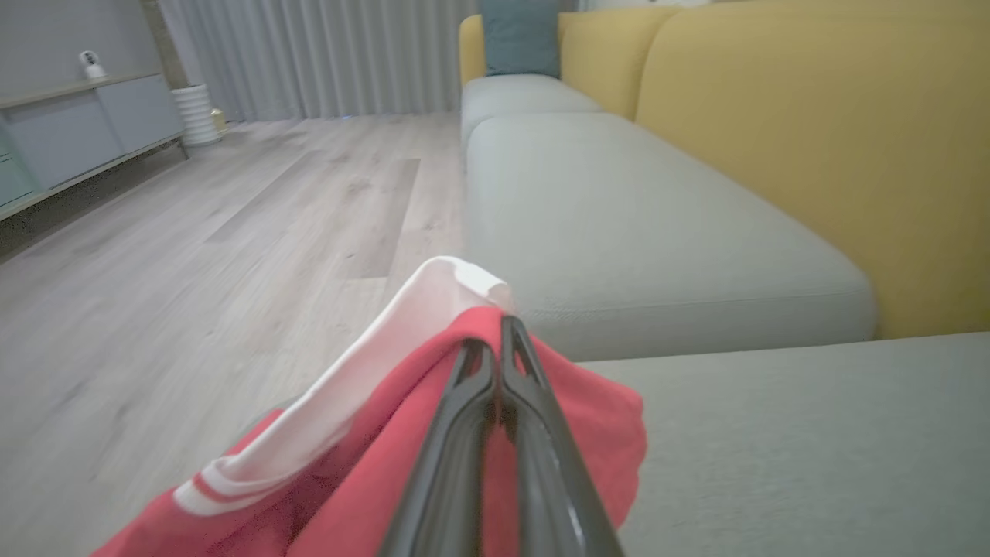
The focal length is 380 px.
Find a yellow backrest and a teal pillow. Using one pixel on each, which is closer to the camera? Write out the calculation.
Yellow backrest: at (823, 95), depth ≈ 61.7 cm
Teal pillow: at (517, 20), depth ≈ 215.7 cm
Comparison: 61.7 < 215.7
Closer: yellow backrest
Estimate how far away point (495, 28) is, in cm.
217.8
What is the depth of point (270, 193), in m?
1.759
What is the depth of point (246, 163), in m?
2.167
